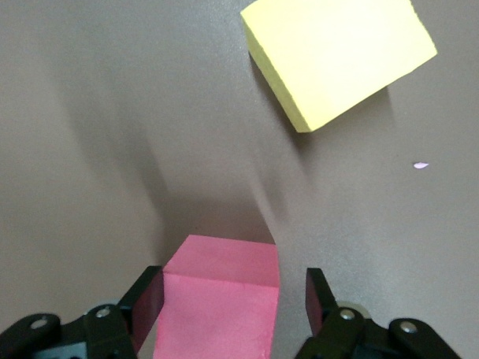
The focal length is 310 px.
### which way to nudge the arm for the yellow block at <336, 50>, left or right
right

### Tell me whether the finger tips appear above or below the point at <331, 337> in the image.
above

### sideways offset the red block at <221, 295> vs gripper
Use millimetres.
left by 5 mm

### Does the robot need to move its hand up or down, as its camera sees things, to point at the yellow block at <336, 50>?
up

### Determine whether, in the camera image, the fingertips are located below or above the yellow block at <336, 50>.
below

